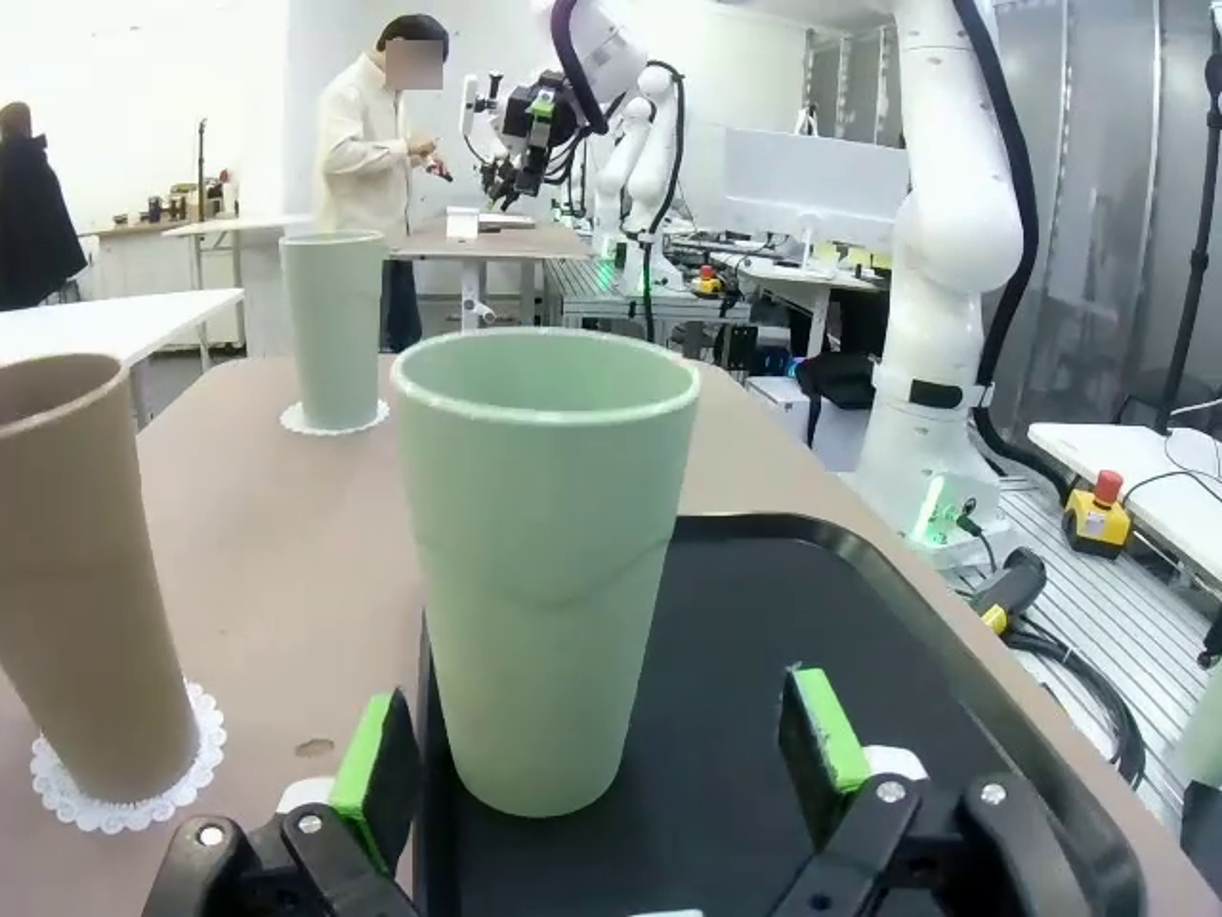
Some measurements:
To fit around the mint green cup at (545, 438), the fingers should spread 71 mm.
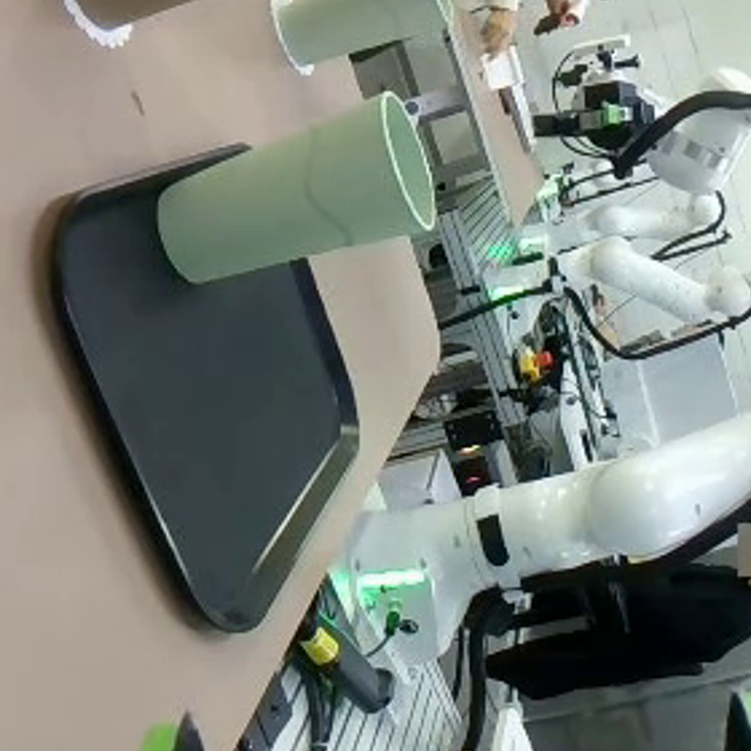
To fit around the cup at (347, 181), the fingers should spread 70 mm.
